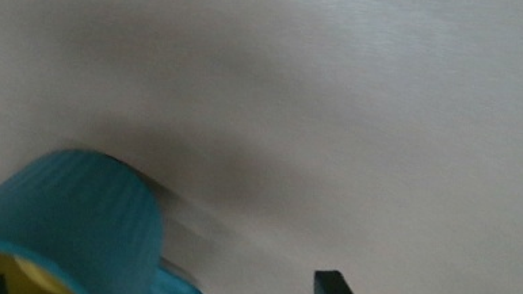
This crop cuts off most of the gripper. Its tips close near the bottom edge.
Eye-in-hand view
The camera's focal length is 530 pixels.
**Does the mug sit on the left-hand side of the gripper in this picture? (Y/N)**
Y

**How much does the wrist need to advance for the fingertips to be even with the mug in mm?**
6

**Quick one: in the hand's frame, is the mug up or down from the tool line, and how far in mm? Use signs: + is down.**
-15

